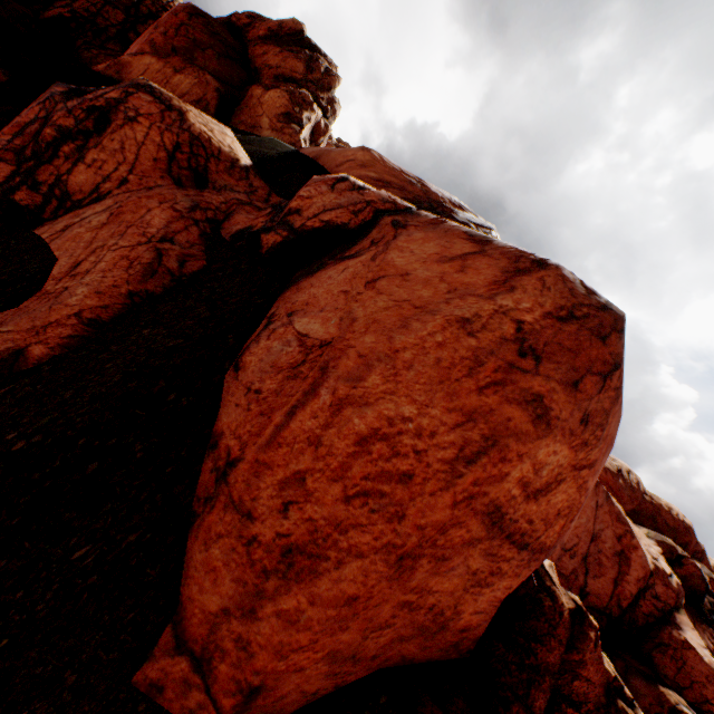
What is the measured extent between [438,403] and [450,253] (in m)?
1.90

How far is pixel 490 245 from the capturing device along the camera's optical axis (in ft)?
13.0

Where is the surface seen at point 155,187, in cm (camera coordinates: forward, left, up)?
(624, 352, 296)

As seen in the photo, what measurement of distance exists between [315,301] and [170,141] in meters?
4.91

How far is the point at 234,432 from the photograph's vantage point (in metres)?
3.59

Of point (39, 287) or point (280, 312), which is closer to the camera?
point (280, 312)

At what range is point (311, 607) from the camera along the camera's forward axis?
9.09ft

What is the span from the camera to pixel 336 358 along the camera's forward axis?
3.32 m

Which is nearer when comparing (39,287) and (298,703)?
(298,703)

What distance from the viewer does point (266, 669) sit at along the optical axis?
2.74 metres

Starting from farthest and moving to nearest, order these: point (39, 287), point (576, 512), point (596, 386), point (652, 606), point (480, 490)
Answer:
point (652, 606), point (39, 287), point (576, 512), point (596, 386), point (480, 490)

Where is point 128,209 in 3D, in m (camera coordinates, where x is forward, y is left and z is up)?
(5.84, 3.73, 2.42)

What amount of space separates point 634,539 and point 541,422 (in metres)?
38.5

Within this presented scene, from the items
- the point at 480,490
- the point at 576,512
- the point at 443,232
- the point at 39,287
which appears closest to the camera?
the point at 480,490

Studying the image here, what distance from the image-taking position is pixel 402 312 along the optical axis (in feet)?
11.3

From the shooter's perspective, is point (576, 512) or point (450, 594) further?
point (576, 512)

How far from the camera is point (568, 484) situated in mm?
3418

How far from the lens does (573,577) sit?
98.1 feet

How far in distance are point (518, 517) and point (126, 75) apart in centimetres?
2566

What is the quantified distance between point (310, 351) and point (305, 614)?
220 centimetres

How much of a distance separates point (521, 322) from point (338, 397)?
5.62ft

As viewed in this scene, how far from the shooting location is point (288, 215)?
221 inches

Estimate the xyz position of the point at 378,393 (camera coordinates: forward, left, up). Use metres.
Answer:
(3.03, -0.18, -0.31)
